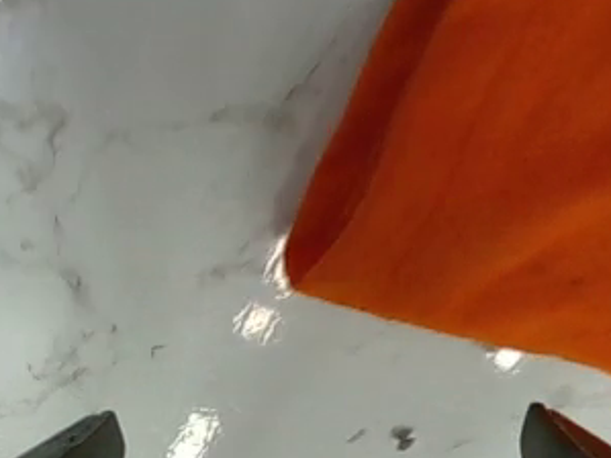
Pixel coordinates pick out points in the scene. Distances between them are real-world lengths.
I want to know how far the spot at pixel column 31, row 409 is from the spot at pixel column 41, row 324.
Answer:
Approx. 2.5 centimeters
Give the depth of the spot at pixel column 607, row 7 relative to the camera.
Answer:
Approx. 14.8 centimeters
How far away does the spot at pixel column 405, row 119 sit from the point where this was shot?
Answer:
Approx. 14.9 centimeters
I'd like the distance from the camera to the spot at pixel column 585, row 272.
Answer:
Approx. 17.5 centimeters
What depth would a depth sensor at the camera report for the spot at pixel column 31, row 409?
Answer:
Approx. 18.1 centimeters
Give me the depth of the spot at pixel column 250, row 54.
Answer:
Approx. 14.8 centimeters
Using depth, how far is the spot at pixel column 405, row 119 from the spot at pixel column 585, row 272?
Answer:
Approx. 5.8 centimeters
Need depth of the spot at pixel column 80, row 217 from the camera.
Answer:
Approx. 16.0 centimeters
